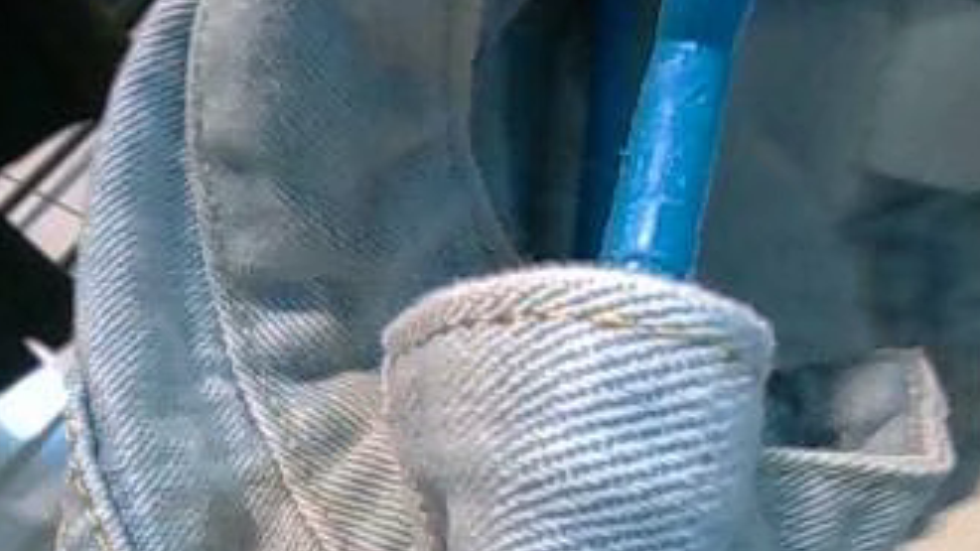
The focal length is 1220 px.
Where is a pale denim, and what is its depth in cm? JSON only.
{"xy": [347, 382], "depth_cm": 12.6}
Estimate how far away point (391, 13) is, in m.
0.12
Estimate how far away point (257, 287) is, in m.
0.14
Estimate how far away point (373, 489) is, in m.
0.12
